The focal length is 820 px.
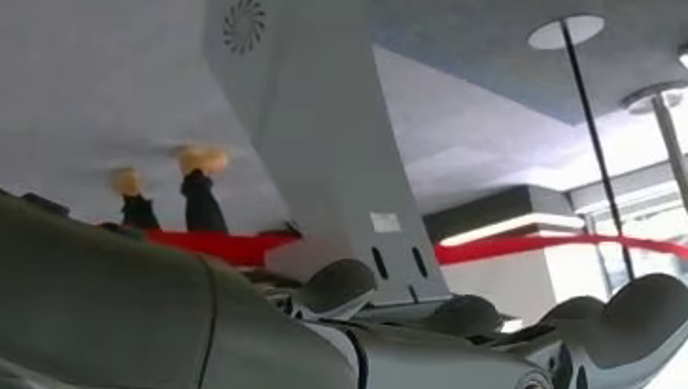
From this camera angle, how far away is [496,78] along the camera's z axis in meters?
3.27

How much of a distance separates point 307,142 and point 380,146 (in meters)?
0.14

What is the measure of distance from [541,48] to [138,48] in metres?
1.48

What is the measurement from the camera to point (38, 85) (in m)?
2.55

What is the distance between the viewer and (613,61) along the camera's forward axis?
333.0 centimetres

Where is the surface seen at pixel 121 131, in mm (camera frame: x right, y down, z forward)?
(-781, -233, 3021)

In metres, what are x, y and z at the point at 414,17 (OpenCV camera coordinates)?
(0.232, -0.573, 2.599)

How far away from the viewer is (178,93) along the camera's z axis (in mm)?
2800

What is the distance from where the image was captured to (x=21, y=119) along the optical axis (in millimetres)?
2769

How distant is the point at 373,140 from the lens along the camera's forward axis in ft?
4.11

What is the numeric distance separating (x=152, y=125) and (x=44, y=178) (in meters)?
0.58

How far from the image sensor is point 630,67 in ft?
11.29

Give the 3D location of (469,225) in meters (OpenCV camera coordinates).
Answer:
(0.814, 0.197, 5.216)

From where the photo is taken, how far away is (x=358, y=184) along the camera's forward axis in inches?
46.55

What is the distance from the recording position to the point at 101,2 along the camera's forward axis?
217.0 cm
